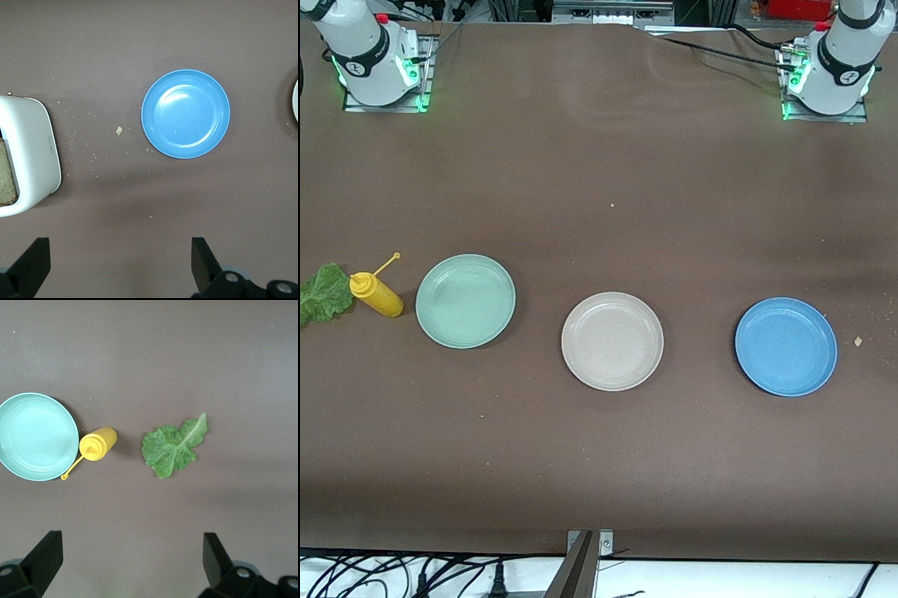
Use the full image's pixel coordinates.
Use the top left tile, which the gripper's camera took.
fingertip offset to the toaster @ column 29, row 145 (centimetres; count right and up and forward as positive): (-18.8, 4.7, 28.5)
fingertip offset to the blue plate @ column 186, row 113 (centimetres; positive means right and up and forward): (12.2, 11.6, 40.0)
